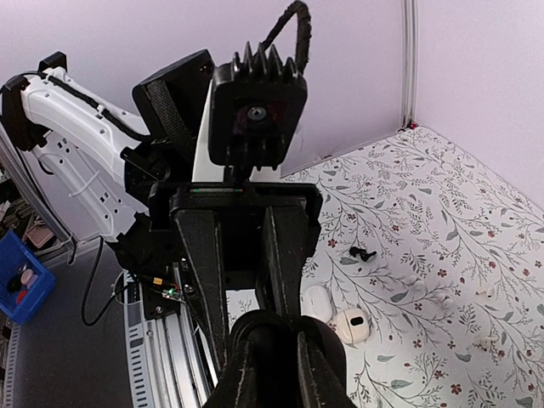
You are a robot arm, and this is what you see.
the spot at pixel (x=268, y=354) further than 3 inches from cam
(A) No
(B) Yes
B
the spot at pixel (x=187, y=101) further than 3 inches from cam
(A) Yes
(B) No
A
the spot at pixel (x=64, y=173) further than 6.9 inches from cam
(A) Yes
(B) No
A
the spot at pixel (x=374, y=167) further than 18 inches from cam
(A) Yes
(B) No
A
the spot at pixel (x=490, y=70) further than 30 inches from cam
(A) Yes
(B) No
B
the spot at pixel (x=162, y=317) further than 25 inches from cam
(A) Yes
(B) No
B
